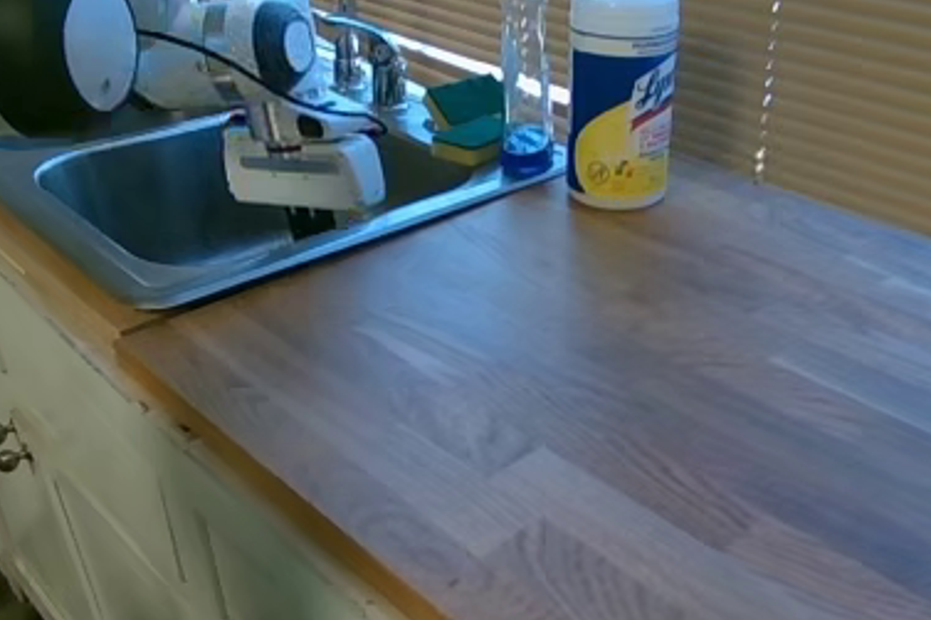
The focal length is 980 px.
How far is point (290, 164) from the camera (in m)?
1.035
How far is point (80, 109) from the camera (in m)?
0.522
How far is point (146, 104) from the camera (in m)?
0.907
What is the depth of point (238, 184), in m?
1.085
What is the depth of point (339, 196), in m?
1.015
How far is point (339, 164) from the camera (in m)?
0.995
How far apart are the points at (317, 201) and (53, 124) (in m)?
0.514
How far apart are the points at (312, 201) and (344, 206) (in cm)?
4.4
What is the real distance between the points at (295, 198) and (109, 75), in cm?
52.3
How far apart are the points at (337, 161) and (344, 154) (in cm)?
2.5
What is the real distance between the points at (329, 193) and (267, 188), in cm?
9.0
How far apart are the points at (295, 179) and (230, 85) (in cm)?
16.5
